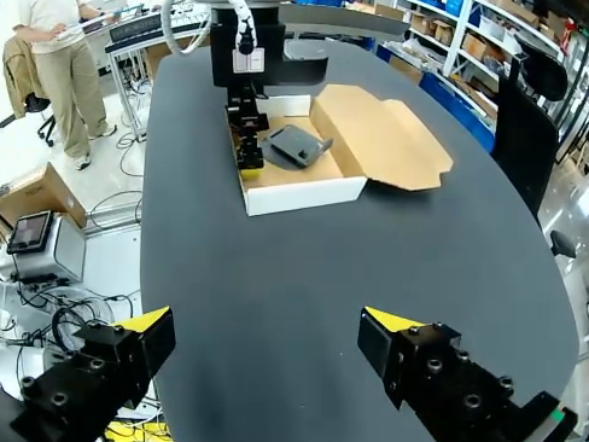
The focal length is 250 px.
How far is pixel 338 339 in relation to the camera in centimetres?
21.7

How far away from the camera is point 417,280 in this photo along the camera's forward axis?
26.1 centimetres

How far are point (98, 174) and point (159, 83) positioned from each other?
124.3cm

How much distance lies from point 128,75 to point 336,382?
3.05m

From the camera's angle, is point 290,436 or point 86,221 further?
point 86,221

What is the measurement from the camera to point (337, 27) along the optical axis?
1666 mm

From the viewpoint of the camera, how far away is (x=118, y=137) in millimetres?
1490

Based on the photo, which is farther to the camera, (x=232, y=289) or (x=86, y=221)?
(x=86, y=221)

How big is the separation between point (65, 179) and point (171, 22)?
128.0 centimetres

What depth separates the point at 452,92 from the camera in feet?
6.48

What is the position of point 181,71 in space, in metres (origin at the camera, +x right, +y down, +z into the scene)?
(-0.272, -0.377, 0.510)

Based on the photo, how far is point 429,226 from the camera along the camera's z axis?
0.31 metres

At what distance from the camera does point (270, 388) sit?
0.18 meters

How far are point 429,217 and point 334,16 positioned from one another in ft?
6.65

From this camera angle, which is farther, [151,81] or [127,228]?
[151,81]

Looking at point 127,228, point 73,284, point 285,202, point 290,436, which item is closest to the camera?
point 290,436

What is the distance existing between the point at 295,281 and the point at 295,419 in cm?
13.4

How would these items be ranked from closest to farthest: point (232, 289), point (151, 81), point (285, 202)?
1. point (232, 289)
2. point (285, 202)
3. point (151, 81)

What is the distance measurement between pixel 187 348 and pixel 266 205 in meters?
0.17

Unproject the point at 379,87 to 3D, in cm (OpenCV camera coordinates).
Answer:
(21.7, -32.7, 54.3)

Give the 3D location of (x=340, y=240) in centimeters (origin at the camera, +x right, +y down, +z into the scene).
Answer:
(5.2, 2.2, 28.0)

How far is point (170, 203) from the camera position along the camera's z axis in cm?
28.2

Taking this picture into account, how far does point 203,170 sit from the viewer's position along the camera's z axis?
1.042ft
